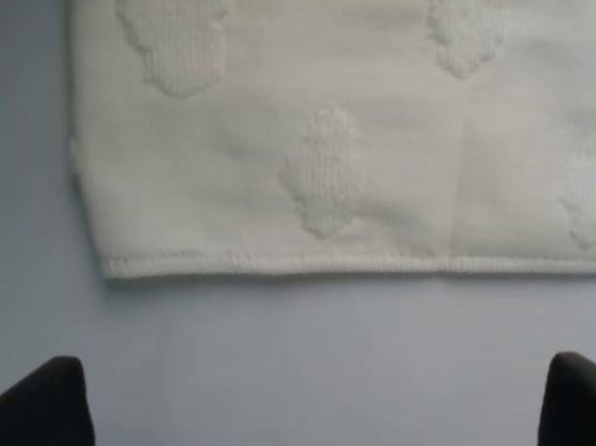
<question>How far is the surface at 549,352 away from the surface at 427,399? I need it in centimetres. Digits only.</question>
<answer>4.5</answer>
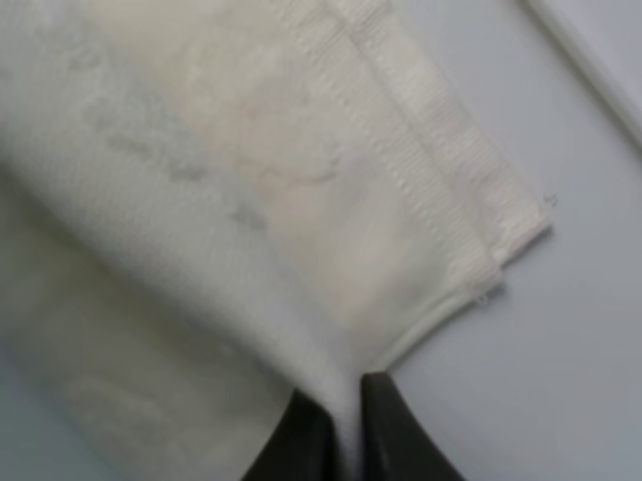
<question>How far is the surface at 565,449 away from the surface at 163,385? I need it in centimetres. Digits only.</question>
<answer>11.0</answer>
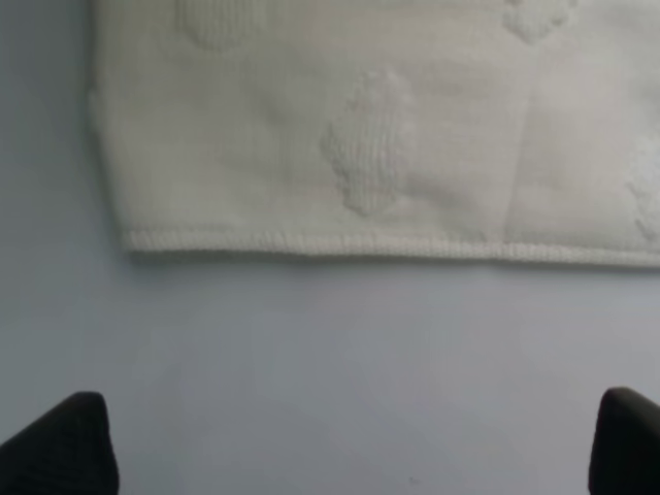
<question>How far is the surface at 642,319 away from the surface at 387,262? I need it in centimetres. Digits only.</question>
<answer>8.3</answer>
